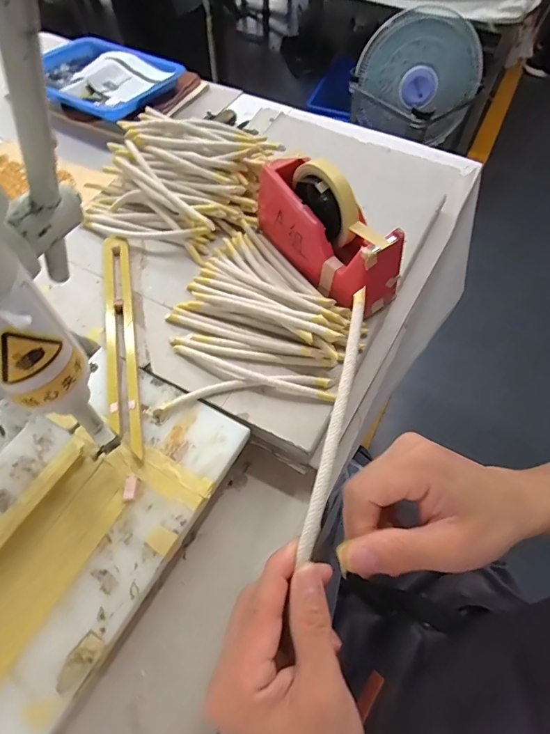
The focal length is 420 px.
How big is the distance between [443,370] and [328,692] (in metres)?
1.200

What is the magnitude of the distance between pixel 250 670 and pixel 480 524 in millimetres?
148

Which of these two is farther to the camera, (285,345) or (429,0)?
(429,0)

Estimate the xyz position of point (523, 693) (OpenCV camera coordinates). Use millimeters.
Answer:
(158, 208, 266)

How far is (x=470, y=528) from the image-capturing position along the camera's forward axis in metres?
0.241

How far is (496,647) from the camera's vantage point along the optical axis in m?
0.311

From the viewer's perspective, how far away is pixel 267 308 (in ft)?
1.505

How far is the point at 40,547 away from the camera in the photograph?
364mm

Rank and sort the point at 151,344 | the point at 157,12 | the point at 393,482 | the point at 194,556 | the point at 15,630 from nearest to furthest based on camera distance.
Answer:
the point at 393,482 < the point at 15,630 < the point at 194,556 < the point at 151,344 < the point at 157,12

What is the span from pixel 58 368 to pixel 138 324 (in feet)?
0.768

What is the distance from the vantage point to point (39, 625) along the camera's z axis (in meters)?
0.335

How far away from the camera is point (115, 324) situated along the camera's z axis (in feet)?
1.579

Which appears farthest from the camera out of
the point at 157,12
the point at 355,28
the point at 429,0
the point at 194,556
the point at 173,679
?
the point at 355,28

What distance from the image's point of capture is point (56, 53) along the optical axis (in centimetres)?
85.0

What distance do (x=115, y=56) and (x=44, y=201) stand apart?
736 mm

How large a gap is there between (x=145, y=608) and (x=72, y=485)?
0.439 feet

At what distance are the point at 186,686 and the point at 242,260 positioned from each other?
437mm

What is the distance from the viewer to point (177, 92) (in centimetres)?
80.1

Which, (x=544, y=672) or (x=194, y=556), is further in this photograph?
(x=194, y=556)

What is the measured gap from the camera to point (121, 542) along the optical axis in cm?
36.7

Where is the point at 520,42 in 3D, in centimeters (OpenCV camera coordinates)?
(82.4, -109.0, 140.2)

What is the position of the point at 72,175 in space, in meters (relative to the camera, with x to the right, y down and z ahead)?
(-0.342, -0.324, 0.707)

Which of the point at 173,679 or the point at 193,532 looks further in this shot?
the point at 193,532
